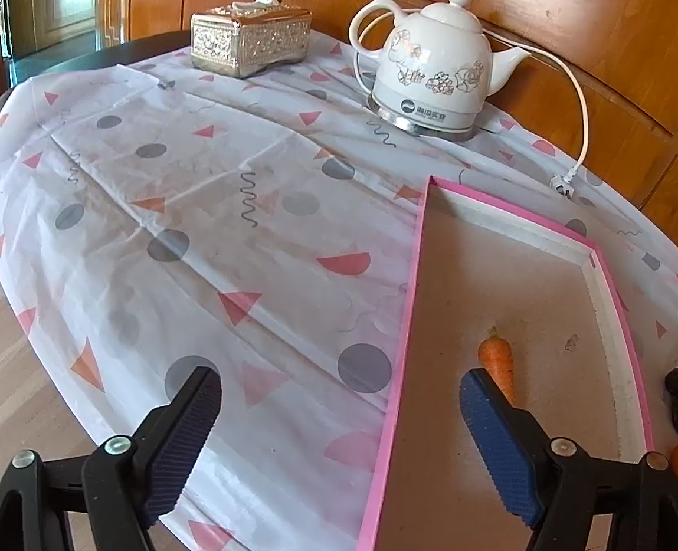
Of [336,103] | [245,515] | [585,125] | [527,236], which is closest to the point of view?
[245,515]

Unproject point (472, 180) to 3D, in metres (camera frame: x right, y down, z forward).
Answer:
(0.135, -0.095, 0.339)

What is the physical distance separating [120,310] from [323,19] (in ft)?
2.096

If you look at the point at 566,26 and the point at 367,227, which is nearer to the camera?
the point at 367,227

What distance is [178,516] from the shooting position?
5.54 inches

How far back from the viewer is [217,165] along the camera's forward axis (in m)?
0.300

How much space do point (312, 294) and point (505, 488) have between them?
16.8cm

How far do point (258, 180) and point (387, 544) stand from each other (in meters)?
0.274

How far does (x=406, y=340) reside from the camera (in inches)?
6.98

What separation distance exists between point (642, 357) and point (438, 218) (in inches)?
9.73

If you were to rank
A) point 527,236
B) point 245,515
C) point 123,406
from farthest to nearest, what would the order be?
point 527,236 > point 123,406 > point 245,515

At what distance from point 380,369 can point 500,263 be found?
0.487 ft

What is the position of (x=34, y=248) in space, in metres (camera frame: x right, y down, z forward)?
(-0.237, -0.021, 0.207)

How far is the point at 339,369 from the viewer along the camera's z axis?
0.192 meters

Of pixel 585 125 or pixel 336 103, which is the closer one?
pixel 585 125

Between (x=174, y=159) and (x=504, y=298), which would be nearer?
(x=504, y=298)

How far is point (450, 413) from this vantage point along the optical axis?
183mm

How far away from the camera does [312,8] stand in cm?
56.0

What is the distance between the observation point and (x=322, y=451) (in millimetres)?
161

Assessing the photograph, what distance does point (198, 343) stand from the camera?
0.185 meters

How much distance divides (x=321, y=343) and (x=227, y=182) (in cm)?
16.5

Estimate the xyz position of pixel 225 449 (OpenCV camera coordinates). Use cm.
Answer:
(-5.4, 8.3, 15.3)

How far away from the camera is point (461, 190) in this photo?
29.5 cm
